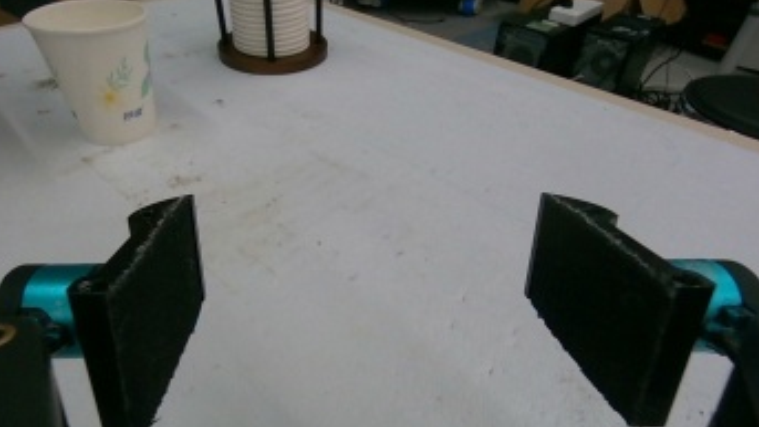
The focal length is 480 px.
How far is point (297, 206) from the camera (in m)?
0.290
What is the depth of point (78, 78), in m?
0.305
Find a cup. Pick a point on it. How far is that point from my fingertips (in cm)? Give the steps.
Where the fingertips would meet: at (365, 279), depth ≈ 11.2 cm
Cup: at (98, 34), depth ≈ 28.9 cm
Forward = object depth - fingertip depth = 28.9 - 11.2 = 17.7 cm
Right of the fingertips ≈ -14.7 cm
Down from the fingertips ≈ -13.8 cm
Straight-line distance = sqrt(forward^2 + right^2 + down^2) = sqrt(17.7^2 + (-14.7)^2 + (-13.8)^2) = 26.8 cm
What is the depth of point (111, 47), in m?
0.297
